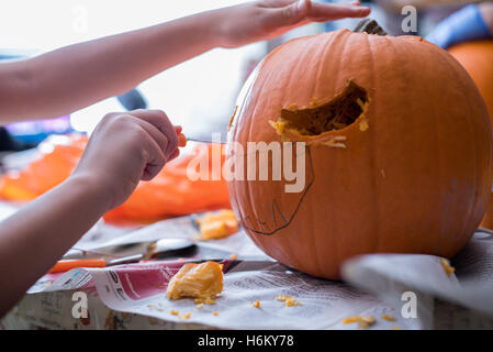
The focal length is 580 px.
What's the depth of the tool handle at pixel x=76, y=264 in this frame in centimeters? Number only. 62
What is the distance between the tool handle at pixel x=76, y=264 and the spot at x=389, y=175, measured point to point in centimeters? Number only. 34
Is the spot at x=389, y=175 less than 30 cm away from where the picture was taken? nope
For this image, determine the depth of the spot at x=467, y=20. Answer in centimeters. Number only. 78
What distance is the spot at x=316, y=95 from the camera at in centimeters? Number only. 54
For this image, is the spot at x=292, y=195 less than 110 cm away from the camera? yep
